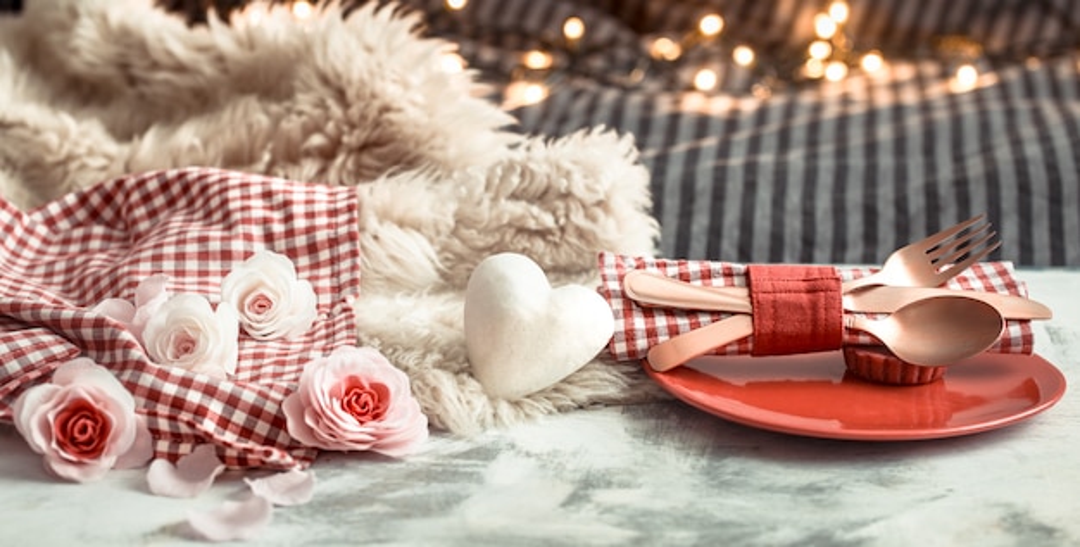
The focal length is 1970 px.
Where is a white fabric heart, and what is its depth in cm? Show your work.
Position in the image: (528, 326)
Opposite edges: (464, 313), (606, 344)
Apparent size = sqrt((606 - 464)**2 + (344 - 313)**2) = 145 px
Actual size ~ 7.6 cm
Distance from the camera = focal length * actual size / apparent size = 1970 * 7.6 / 145 = 103.3 cm
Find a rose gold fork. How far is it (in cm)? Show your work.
Position in the image: (934, 257)
Opposite edges: (846, 292), (996, 233)
Apparent size = sqrt((996 - 846)**2 + (292 - 233)**2) = 161 px
Actual size ~ 8.9 cm
Distance from the camera = focal length * actual size / apparent size = 1970 * 8.9 / 161 = 108.9 cm
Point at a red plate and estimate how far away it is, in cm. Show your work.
Position in the image: (865, 401)
Opposite edges: (647, 370), (1058, 397)
Apparent size = sqrt((1058 - 647)**2 + (397 - 370)**2) = 412 px
Actual size ~ 21.3 cm
Distance from the camera = focal length * actual size / apparent size = 1970 * 21.3 / 412 = 101.8 cm
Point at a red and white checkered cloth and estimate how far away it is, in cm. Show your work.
Position in the image: (727, 273)
Opposite edges: (609, 301), (1027, 294)
Apparent size = sqrt((1027 - 609)**2 + (301 - 294)**2) = 418 px
Actual size ~ 22.5 cm
Distance from the camera = focal length * actual size / apparent size = 1970 * 22.5 / 418 = 106.0 cm
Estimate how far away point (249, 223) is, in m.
1.163
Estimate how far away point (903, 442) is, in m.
0.994
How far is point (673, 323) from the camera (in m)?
1.063
